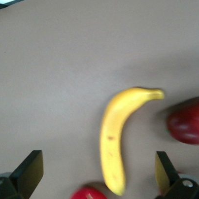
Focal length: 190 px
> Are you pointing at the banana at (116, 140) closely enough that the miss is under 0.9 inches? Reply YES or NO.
NO
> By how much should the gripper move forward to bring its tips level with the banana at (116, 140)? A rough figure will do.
Approx. 14 centimetres.
